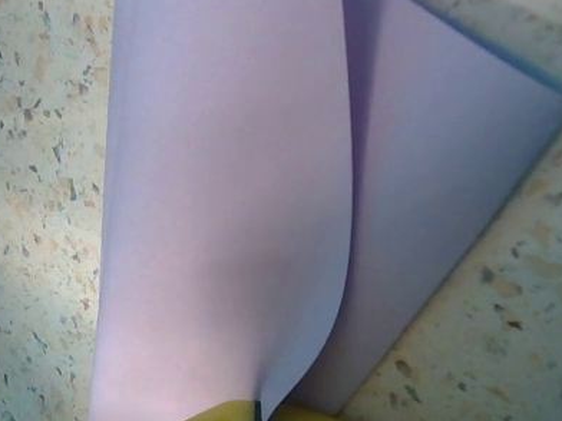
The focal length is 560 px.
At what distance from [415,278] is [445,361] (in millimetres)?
12

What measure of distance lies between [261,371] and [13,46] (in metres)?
0.087

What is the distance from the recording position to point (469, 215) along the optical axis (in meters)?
0.068

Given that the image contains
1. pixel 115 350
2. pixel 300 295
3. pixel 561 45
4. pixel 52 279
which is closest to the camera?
pixel 561 45

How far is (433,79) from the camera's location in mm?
67

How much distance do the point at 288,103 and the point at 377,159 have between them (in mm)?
14

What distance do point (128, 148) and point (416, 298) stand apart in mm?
52

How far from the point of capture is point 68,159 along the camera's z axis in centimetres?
11.4

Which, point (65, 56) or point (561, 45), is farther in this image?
point (65, 56)

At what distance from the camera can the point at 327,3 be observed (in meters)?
0.070

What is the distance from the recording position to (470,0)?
0.064m

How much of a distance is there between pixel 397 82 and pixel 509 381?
1.54 inches

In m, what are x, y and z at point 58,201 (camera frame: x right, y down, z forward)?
(-0.048, -0.002, 0.119)

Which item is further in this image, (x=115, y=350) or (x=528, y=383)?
(x=115, y=350)

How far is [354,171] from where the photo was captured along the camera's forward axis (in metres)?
0.075

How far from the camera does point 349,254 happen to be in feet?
0.254

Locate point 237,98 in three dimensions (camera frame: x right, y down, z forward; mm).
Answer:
(-6, -16, 79)

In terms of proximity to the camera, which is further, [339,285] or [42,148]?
[42,148]

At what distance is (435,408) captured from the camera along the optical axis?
76 mm

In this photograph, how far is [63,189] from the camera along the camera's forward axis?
117 mm

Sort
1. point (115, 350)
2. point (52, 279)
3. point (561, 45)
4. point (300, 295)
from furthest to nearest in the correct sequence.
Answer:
1. point (52, 279)
2. point (115, 350)
3. point (300, 295)
4. point (561, 45)

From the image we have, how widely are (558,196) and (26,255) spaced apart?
0.115m

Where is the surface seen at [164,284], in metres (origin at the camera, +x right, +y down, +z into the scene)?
(-0.020, 0.013, 0.095)
